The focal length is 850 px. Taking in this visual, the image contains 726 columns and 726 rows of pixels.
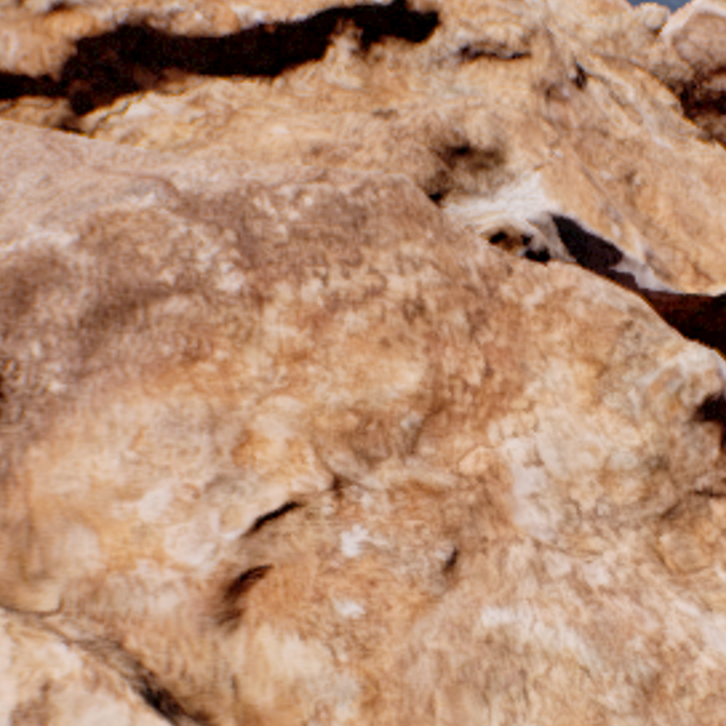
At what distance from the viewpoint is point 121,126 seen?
31.6m

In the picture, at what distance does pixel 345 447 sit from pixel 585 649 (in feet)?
24.7

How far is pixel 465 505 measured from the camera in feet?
69.9

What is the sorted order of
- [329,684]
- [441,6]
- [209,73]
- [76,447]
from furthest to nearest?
1. [441,6]
2. [209,73]
3. [76,447]
4. [329,684]

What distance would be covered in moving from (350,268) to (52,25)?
13639 mm

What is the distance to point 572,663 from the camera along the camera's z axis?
18.0 metres

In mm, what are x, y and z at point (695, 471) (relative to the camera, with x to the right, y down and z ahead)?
(9896, 3123, 24071)

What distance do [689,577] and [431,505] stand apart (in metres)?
7.76

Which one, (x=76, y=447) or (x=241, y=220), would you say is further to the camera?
(x=241, y=220)

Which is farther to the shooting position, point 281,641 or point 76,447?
point 76,447

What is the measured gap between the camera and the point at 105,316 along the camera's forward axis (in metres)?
20.7

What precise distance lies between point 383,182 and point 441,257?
277cm

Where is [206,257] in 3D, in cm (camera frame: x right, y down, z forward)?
(-349, -231, 2283)

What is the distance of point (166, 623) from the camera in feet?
55.5

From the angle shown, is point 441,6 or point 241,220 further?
point 441,6

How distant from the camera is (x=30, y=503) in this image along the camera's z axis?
58.1 ft

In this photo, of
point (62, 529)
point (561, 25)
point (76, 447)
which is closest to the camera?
point (62, 529)

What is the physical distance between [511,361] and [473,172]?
28.6ft

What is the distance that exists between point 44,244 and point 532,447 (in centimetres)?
1229

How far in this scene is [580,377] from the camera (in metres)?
25.8

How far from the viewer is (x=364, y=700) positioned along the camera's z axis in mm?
16329

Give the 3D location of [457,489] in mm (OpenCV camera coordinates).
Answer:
(2446, 3248, 21653)

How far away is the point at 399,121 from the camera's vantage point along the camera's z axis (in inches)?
1236
